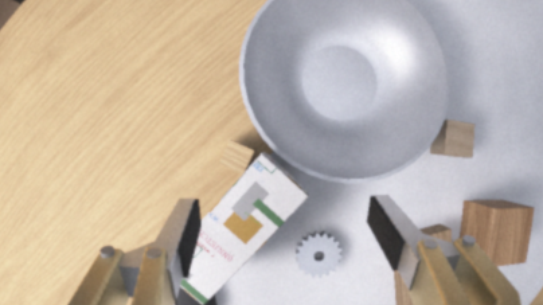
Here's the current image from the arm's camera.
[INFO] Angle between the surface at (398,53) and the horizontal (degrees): 40
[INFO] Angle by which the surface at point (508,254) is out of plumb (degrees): 90
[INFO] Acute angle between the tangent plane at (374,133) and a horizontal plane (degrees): 35
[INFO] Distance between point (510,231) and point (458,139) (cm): 8.8
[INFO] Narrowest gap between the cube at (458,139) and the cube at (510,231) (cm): 3.9
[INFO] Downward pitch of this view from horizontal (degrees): 89
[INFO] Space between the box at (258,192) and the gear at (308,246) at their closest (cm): 3.1
